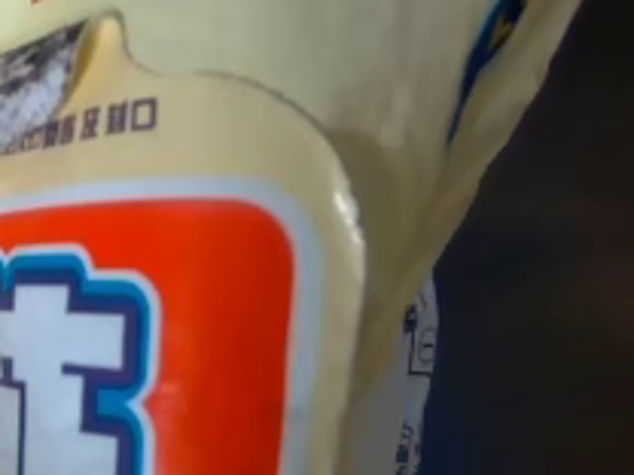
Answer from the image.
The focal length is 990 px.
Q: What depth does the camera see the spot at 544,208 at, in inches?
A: approx. 10.2 in
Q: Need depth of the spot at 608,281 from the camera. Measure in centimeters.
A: approx. 25.2 cm
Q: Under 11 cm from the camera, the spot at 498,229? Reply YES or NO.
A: NO
